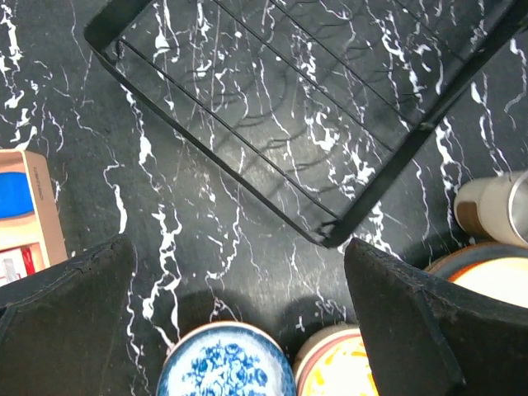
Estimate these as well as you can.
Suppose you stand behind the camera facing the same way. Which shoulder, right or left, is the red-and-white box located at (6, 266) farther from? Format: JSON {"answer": "right"}
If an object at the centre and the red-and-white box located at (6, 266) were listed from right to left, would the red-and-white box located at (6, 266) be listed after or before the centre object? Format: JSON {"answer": "after"}
